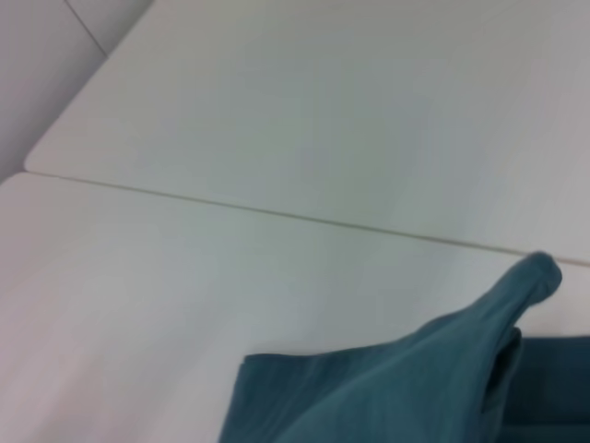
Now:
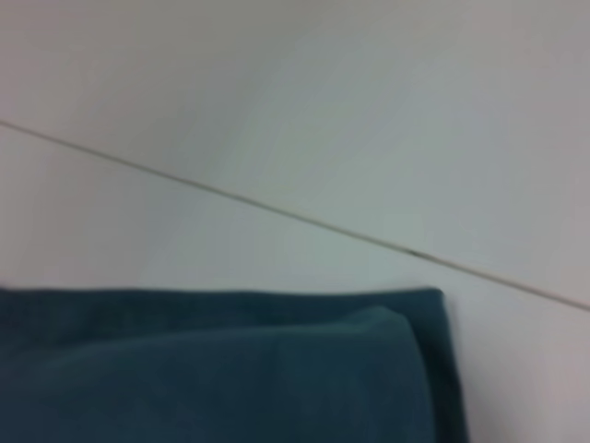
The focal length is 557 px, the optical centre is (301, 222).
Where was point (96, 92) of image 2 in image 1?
[354, 171]
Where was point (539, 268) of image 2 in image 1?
out of view
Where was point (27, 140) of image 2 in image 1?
[312, 223]
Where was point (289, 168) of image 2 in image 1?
[543, 206]
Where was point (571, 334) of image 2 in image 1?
out of view
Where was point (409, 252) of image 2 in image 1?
out of view
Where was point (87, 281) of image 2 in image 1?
[389, 333]
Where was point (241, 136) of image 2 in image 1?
[488, 184]
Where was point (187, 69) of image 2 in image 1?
[424, 132]
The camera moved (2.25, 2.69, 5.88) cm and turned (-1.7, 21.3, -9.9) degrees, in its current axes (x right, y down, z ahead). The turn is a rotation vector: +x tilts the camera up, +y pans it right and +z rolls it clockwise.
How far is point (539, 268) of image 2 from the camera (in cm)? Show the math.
Same point in image 1: out of view, so can't triangulate
Depth ≈ 30.8 cm
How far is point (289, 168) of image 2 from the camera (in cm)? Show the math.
Same point in image 1: (543, 206)
Lens distortion: small
With the camera's turn undone = (543, 206) rotated by (1.7, -21.3, 9.9) degrees = (324, 213)
Shift in y = 213 − 168 = 45 px
Pixels from centre = 213 − 222 = -9 px
Depth = (focal length × move down − pixels from centre × move ahead) / shift = (557 × 2.69 − (-9) × 5.88) / 45 = (1498.33 − (-52.92)) / 45 = 1551.25 / 45 = 34.5 cm
